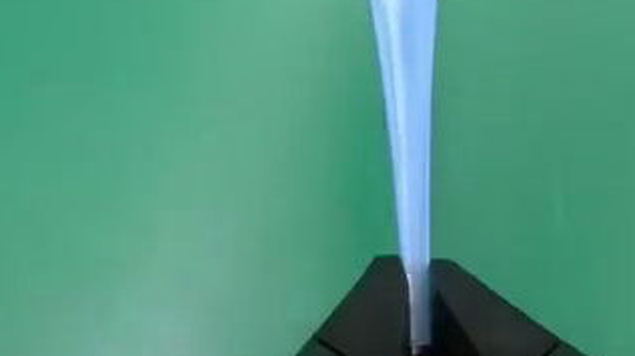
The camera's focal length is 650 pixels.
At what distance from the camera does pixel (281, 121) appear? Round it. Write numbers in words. sixteen centimetres
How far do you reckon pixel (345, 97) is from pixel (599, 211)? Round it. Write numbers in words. seven centimetres
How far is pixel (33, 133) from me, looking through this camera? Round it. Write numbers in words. sixteen centimetres
